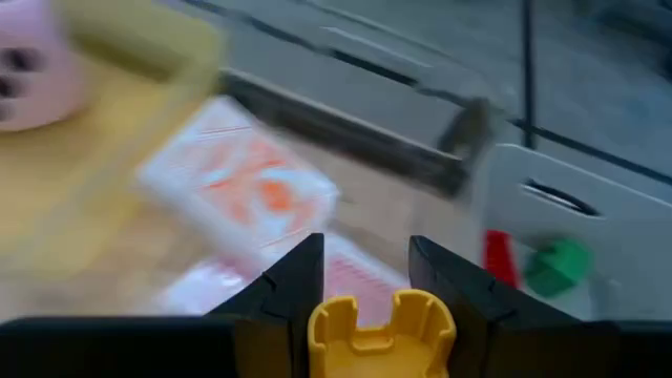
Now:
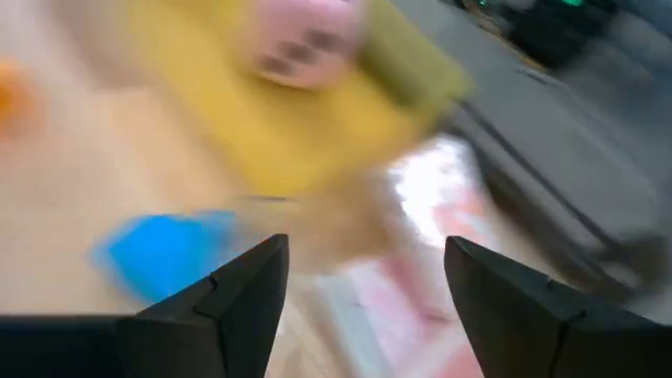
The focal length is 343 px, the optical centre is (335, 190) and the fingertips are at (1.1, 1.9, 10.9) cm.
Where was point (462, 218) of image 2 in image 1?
[271, 176]
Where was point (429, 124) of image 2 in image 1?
[208, 87]
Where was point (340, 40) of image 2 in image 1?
[38, 50]
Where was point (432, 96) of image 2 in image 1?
[200, 60]
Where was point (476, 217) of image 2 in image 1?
[291, 168]
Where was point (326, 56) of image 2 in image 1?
[36, 76]
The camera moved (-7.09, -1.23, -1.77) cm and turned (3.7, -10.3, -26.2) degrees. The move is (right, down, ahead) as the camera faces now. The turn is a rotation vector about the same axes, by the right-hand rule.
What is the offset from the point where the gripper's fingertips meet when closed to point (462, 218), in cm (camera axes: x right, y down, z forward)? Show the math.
Same point in image 1: (271, 176)
Lens distortion: small
Corrected for the turn = (271, 176) rotated by (-3.7, 10.3, 26.2) degrees = (339, 185)
Parallax in x = 339 − 462 = -123 px
Pixels from centre = 339 − 335 = 4 px
Depth = (focal length × move right − pixels from centre × move ahead) ÷ parallax = (343 × (-7.09) − 4 × (-1.77)) ÷ (-123) = (-2431.87 − (-7.08)) ÷ (-123) = -2424.79 ÷ (-123) = 19.7 cm
Right of the camera = (x − centre x) × depth ÷ focal length = (462 − 335) × 19.7 ÷ 343 = 7.3 cm
Down from the camera = (y − centre y) × depth ÷ focal length = (218 − 190) × 19.7 ÷ 343 = 1.6 cm
From the fingertips = (right, down, depth) − fingertips = (7.3, 1.6, 19.7) − (1.1, 1.9, 10.9) = (6.2, -0.3, 8.8) cm
If I closed now, would that point be between the fingertips? no
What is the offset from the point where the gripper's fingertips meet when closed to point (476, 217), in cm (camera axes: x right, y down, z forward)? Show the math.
Same point in image 1: (291, 168)
Lens distortion: small
Corrected for the turn = (291, 168) rotated by (-3.7, 10.3, 26.2) degrees = (360, 186)
Parallax in x = 360 − 476 = -116 px
Pixels from centre = 360 − 335 = 25 px
Depth = (focal length × move right − pixels from centre × move ahead) ÷ parallax = (343 × (-7.09) − 25 × (-1.77)) ÷ (-116) = (-2431.87 − (-44.25)) ÷ (-116) = -2387.62 ÷ (-116) = 20.6 cm
Right of the camera = (x − centre x) × depth ÷ focal length = (476 − 335) × 20.6 ÷ 343 = 8.5 cm
Down from the camera = (y − centre y) × depth ÷ focal length = (217 − 190) × 20.6 ÷ 343 = 1.6 cm
From the fingertips = (right, down, depth) − fingertips = (8.5, 1.6, 20.6) − (1.1, 1.9, 10.9) = (7.4, -0.3, 9.7) cm
If I closed now, would that point be between the fingertips? no
